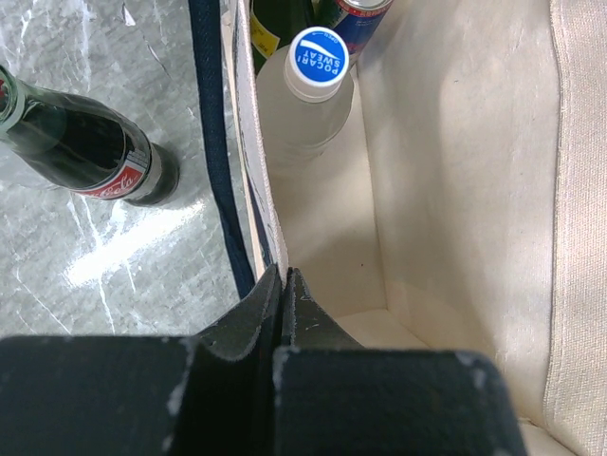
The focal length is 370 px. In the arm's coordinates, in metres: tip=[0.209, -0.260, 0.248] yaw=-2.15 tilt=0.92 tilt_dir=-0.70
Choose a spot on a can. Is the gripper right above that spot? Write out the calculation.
Can: at (355, 19)
Spot straight below the gripper: (261, 254)
Offset right in the picture: about 0.059 m
Offset up in the picture: about 0.175 m
Picture right, in the arm's axes = (cos(yaw), sin(yaw)) = (cos(-2.15), sin(-2.15)) = (-0.547, -0.837)
Picture up, in the arm's axes = (-sin(yaw), cos(yaw)) = (0.837, -0.547)
Move = offset right * picture right + offset up * picture up = 0.059 * (-0.547, -0.837) + 0.175 * (0.837, -0.547) = (0.114, -0.145) m
Goal = tip + move = (0.209, -0.260) + (0.114, -0.145) = (0.323, -0.405) m
Length of the move = sqrt(0.114^2 + (-0.145)^2) = 0.184 m
Lined up (within 0.02 m)? 0.184 >= 0.02, so no
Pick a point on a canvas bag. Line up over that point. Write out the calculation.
Canvas bag: at (443, 227)
Spot straight below the gripper: (261, 254)
Offset right in the picture: about 0.124 m
Offset up in the picture: about 0.025 m
Picture right, in the arm's axes = (cos(yaw), sin(yaw)) = (cos(-2.15), sin(-2.15)) = (-0.547, -0.837)
Picture up, in the arm's axes = (-sin(yaw), cos(yaw)) = (0.837, -0.547)
Move = offset right * picture right + offset up * picture up = 0.124 * (-0.547, -0.837) + 0.025 * (0.837, -0.547) = (-0.047, -0.117) m
Goal = tip + move = (0.209, -0.260) + (-0.047, -0.117) = (0.162, -0.377) m
Length of the move = sqrt((-0.047)^2 + (-0.117)^2) = 0.126 m
Already lined up (within 0.02 m)? 0.126 >= 0.02, so no
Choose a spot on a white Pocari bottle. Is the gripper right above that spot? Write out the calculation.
White Pocari bottle: at (304, 83)
Spot straight below the gripper: (261, 254)
Offset right in the picture: about 0.009 m
Offset up in the picture: about 0.088 m
Picture right, in the arm's axes = (cos(yaw), sin(yaw)) = (cos(-2.15), sin(-2.15)) = (-0.547, -0.837)
Picture up, in the arm's axes = (-sin(yaw), cos(yaw)) = (0.837, -0.547)
Move = offset right * picture right + offset up * picture up = 0.009 * (-0.547, -0.837) + 0.088 * (0.837, -0.547) = (0.069, -0.056) m
Goal = tip + move = (0.209, -0.260) + (0.069, -0.056) = (0.278, -0.316) m
Length of the move = sqrt(0.069^2 + (-0.056)^2) = 0.089 m
Lined up (within 0.02 m)? 0.089 >= 0.02, so no
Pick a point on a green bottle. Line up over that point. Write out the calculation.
Green bottle: at (277, 19)
Spot straight below the gripper: (261, 254)
Offset right in the picture: about 0.001 m
Offset up in the picture: about 0.166 m
Picture right, in the arm's axes = (cos(yaw), sin(yaw)) = (cos(-2.15), sin(-2.15)) = (-0.547, -0.837)
Picture up, in the arm's axes = (-sin(yaw), cos(yaw)) = (0.837, -0.547)
Move = offset right * picture right + offset up * picture up = 0.001 * (-0.547, -0.837) + 0.166 * (0.837, -0.547) = (0.138, -0.092) m
Goal = tip + move = (0.209, -0.260) + (0.138, -0.092) = (0.347, -0.352) m
Length of the move = sqrt(0.138^2 + (-0.092)^2) = 0.166 m
Already lined up (within 0.02 m)? 0.166 >= 0.02, so no
